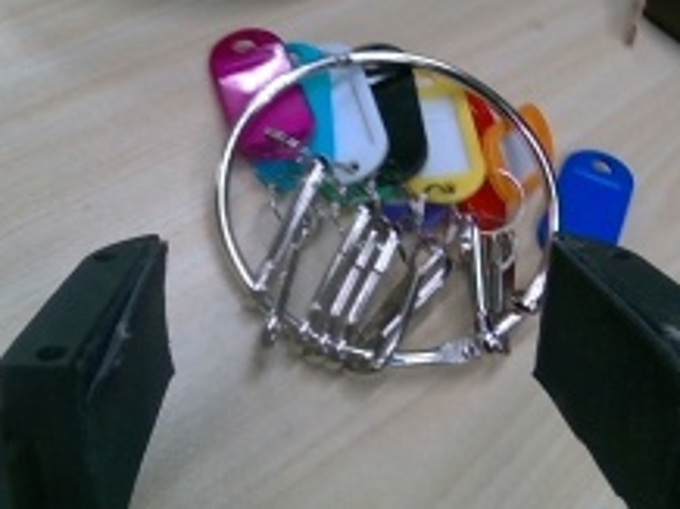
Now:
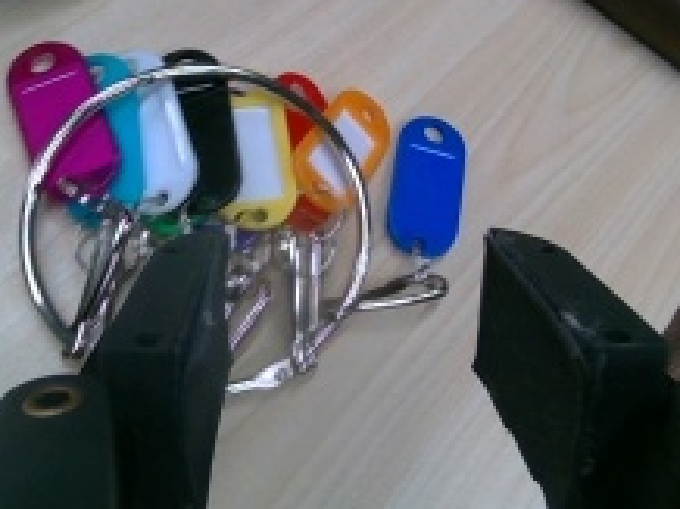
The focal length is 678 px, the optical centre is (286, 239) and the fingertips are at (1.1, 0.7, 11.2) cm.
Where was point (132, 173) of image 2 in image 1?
[324, 141]
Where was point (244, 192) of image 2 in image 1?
[430, 167]
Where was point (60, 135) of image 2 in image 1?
[258, 101]
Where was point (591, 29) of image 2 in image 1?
out of view
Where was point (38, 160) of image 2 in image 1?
[236, 122]
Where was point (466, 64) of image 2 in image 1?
[623, 113]
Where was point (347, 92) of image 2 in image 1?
[525, 106]
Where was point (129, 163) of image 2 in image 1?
[321, 133]
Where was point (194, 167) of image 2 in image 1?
[384, 141]
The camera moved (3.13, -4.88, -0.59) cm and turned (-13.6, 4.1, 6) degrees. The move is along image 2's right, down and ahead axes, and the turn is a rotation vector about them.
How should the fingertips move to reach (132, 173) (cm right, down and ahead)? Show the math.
In image 1: (324, 141)
Lens distortion: small
Corrected for the turn = (324, 141) rotated by (13.6, -4.1, -6) degrees = (256, -33)
Shift in y = -33 - 173 = -206 px
Pixels from centre = -33 - 239 = -272 px
Depth = (focal length · move down - pixels from centre · move ahead) / shift = (678 · (-4.88) - (-272) · (-0.59)) / (-206) = (-3308.64 - 160.48) / (-206) = -3469.12 / (-206) = 16.8 cm
Right of the camera = (x - centre x) · depth / focal length = (132 - 286) · 16.8 / 678 = -3.8 cm
Down from the camera = (y - centre y) · depth / focal length = (173 - 239) · 16.8 / 678 = -1.6 cm
From the fingertips = (right, down, depth) - fingertips = (-3.8, -1.6, 16.8) - (1.1, 0.7, 11.2) = (-4.9, -2.3, 5.6) cm
Would the fingertips close on that exact spot? no
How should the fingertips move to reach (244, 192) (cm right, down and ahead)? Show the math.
In image 1: (430, 167)
Lens distortion: small
Corrected for the turn = (430, 167) rotated by (13.6, -4.1, -6) degrees = (369, -14)
Shift in y = -14 - 192 = -206 px
Pixels from centre = -14 - 239 = -253 px
Depth = (focal length · move down - pixels from centre · move ahead) / shift = (678 · (-4.88) - (-253) · (-0.59)) / (-206) = (-3308.64 - 149.27) / (-206) = -3457.91 / (-206) = 16.8 cm
Right of the camera = (x - centre x) · depth / focal length = (244 - 286) · 16.8 / 678 = -1.0 cm
Down from the camera = (y - centre y) · depth / focal length = (192 - 239) · 16.8 / 678 = -1.2 cm
From the fingertips = (right, down, depth) - fingertips = (-1.0, -1.2, 16.8) - (1.1, 0.7, 11.2) = (-2.1, -1.9, 5.6) cm
Would the fingertips close on that exact spot? no
